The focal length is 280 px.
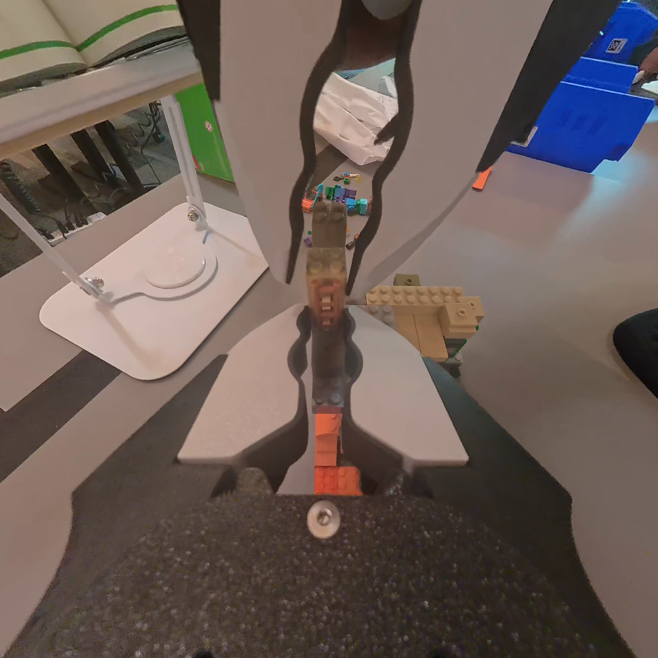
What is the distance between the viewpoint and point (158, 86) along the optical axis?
0.186m

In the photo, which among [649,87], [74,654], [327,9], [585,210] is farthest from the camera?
[649,87]

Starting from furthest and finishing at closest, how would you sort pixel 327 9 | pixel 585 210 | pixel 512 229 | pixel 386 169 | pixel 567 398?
pixel 585 210, pixel 512 229, pixel 567 398, pixel 386 169, pixel 327 9

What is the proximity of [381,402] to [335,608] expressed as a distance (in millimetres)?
45

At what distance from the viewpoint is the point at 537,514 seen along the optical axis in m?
0.054

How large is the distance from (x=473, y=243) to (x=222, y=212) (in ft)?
1.079

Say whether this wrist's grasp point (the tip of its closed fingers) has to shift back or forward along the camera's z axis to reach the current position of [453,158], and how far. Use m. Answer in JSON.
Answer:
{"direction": "back", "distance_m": 0.070}

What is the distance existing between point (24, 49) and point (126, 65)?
0.156 feet

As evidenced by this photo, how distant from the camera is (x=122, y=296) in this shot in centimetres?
27.9

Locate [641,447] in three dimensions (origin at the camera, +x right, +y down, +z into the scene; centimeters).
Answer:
(25.4, 9.6, 22.4)

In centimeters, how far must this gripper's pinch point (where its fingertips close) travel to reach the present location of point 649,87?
115.7

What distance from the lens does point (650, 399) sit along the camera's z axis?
0.247m

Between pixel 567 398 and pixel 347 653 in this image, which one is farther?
pixel 567 398

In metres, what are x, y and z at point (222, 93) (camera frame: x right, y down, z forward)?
(-0.027, -0.059, 0.069)

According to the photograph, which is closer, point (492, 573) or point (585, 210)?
point (492, 573)

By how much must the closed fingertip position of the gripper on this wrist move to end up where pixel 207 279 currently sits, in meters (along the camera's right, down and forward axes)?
(-0.128, -0.043, 0.151)

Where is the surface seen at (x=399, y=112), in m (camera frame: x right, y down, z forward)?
(0.020, -0.061, 0.078)

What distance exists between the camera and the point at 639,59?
2.617ft

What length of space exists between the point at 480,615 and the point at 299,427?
4.7 centimetres

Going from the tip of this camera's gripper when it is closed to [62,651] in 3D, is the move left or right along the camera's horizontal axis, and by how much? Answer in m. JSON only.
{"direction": "left", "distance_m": 0.033}

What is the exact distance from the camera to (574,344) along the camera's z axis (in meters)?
0.276

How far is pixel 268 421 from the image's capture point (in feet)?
0.233

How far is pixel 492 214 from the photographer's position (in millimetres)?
388

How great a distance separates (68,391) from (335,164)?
450 millimetres

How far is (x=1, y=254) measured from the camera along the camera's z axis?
4.138 feet

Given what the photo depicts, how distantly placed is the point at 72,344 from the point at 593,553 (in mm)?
445

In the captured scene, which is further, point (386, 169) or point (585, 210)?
point (585, 210)
